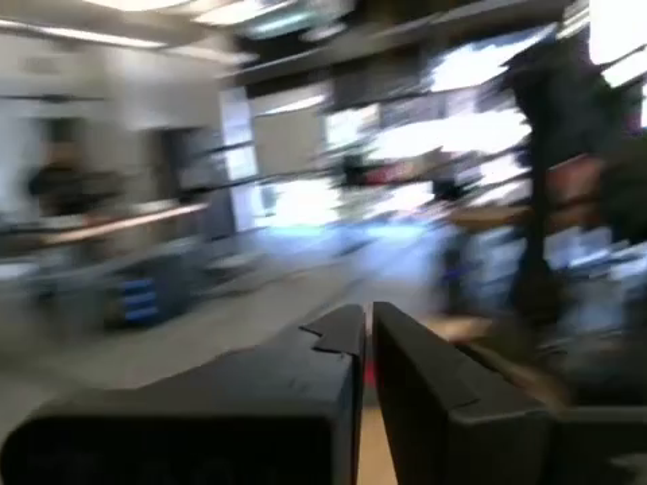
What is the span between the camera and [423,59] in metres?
4.31

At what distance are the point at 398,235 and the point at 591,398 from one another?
467.9 centimetres

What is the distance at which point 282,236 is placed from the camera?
17.729ft

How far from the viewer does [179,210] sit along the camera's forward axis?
4.05 metres

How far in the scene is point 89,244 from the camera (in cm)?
338.8

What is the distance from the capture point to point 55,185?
3.57 meters

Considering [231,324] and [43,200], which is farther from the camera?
[43,200]

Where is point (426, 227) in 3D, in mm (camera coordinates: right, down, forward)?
(1080, -161, 4581)

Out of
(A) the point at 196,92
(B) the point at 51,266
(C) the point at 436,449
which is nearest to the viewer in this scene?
(C) the point at 436,449

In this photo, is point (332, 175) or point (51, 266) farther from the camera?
point (332, 175)

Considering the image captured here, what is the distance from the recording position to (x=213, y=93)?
5.08 meters

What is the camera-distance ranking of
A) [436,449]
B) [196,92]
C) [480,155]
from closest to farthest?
[436,449], [480,155], [196,92]

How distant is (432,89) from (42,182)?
359.6 centimetres

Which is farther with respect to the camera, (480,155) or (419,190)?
(419,190)

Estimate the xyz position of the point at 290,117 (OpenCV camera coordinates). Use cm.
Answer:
(-37.7, -142.4, 500.5)

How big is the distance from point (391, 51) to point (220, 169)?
212.9 centimetres

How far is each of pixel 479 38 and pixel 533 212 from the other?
418.0 centimetres

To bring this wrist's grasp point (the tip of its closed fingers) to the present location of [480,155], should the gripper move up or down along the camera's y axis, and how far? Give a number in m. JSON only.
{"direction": "up", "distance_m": 0.806}

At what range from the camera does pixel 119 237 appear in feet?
12.31

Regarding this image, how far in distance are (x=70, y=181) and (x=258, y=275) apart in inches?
70.98

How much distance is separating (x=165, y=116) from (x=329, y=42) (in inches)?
76.71

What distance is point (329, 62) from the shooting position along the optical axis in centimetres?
477.0

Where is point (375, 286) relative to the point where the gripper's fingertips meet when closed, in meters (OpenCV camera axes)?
(0.420, 0.344, 3.516)

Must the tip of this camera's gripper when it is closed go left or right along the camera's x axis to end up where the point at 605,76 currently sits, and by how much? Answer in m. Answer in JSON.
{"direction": "right", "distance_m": 0.240}

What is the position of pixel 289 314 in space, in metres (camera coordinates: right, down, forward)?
(-0.258, 0.543, 3.287)

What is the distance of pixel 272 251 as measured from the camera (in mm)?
4997

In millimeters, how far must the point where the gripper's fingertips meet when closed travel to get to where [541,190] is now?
441
